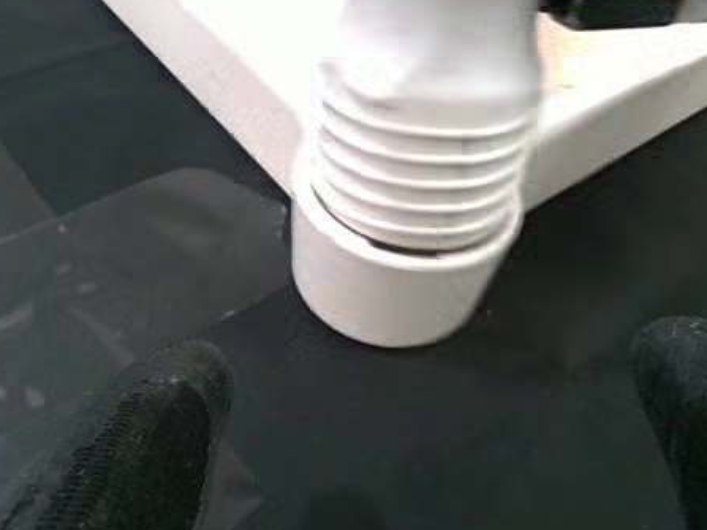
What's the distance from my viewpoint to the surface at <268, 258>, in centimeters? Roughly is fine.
around 20cm
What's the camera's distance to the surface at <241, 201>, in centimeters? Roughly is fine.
around 21cm
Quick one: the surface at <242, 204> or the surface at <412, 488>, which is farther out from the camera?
the surface at <242, 204>
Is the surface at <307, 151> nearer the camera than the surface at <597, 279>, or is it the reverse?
the surface at <307, 151>
